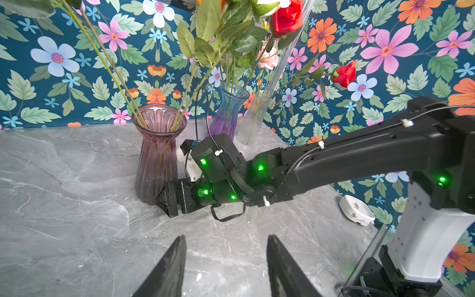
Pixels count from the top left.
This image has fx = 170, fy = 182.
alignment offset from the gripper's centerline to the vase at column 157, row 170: left 14.9 cm / down 10.9 cm
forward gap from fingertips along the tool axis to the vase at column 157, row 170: 24.2 cm
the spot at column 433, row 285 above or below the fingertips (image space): below
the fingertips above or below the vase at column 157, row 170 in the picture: below
